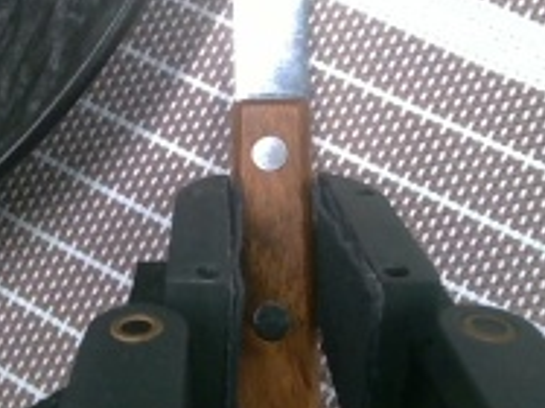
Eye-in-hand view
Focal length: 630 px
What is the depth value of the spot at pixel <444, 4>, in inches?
4.6

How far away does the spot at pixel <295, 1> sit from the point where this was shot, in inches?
4.2

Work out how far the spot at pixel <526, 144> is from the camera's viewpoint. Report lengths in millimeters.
116

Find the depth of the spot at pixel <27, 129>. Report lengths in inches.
3.7

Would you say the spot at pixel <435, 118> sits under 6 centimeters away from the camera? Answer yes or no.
no

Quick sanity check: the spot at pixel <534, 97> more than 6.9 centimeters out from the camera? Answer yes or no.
yes

